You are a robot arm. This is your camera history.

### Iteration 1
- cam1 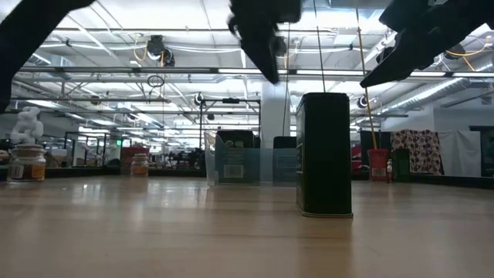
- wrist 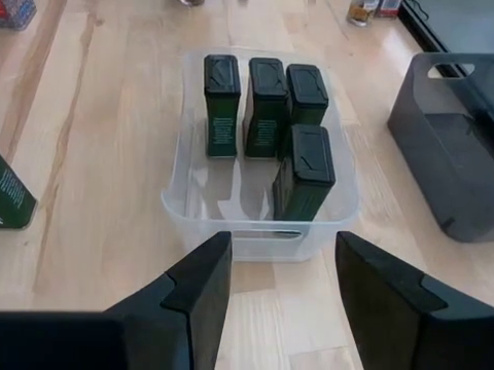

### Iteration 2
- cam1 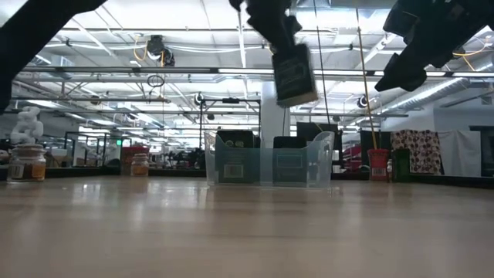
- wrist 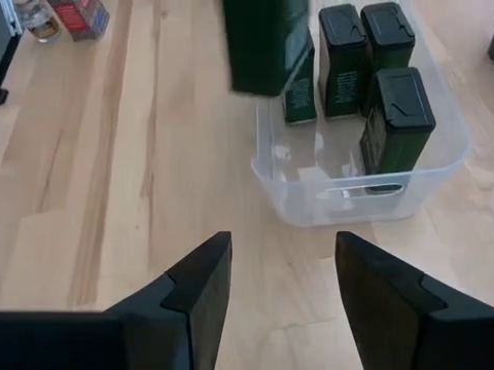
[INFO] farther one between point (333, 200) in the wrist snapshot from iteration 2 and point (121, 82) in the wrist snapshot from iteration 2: Point (121, 82) in the wrist snapshot from iteration 2
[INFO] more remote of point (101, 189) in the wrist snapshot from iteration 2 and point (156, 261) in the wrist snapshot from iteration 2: Point (101, 189) in the wrist snapshot from iteration 2
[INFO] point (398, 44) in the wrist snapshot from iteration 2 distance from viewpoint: 25.2 cm
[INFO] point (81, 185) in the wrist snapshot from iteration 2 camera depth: 34.4 cm
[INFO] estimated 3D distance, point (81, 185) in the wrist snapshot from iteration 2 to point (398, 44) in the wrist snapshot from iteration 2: 32.0 cm
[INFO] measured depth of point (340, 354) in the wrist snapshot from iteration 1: 24.7 cm
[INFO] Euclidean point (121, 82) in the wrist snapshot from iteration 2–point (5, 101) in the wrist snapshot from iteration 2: 16.7 cm
